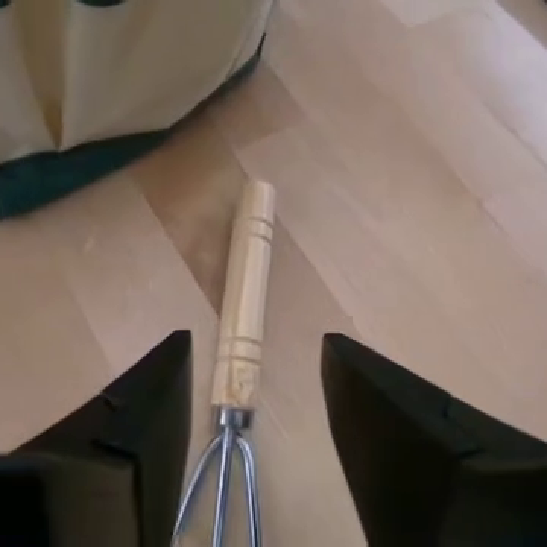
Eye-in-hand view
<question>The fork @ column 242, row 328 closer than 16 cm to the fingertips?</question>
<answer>Yep.</answer>
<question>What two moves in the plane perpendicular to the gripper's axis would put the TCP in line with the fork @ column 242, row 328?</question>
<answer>Left: 0.1 cm / down: 2.9 cm.</answer>
